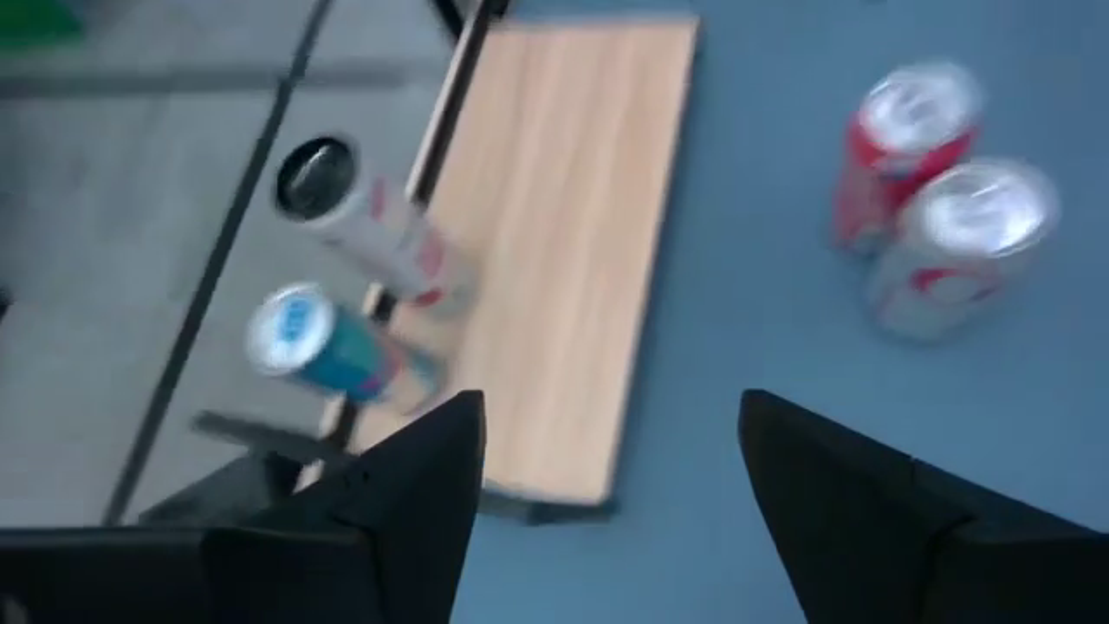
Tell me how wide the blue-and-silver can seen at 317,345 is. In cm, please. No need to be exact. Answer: 5 cm
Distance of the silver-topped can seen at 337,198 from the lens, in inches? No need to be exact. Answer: 12 in
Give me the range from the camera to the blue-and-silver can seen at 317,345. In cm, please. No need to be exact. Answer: 30 cm
